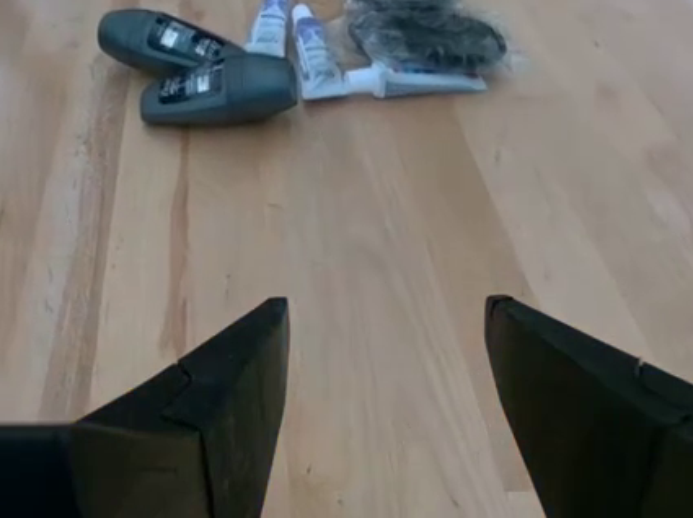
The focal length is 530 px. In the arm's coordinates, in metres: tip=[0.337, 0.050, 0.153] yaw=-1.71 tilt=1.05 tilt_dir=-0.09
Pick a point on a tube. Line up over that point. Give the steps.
Tube: at (323, 85)
Where the gripper would land: (387, 499)
Error right in the picture ≈ -0.030 m
Error up in the picture ≈ 0.266 m
Picture right, in the arm's axes = (cos(yaw), sin(yaw)) = (cos(-1.71), sin(-1.71)) = (-0.139, -0.990)
Picture up, in the arm's axes = (-sin(yaw), cos(yaw)) = (0.990, -0.139)
Move = error right · picture right + error up · picture up = -0.030 · (-0.139, -0.990) + 0.266 · (0.990, -0.139) = (0.268, -0.007) m
Target = tip + move = (0.337, 0.050) + (0.268, -0.007) = (0.605, 0.043) m
Length of the move = √(0.268² + (-0.007)²) = 0.268 m
Lined up already (within 0.02 m)? 0.268 ≥ 0.02, so no
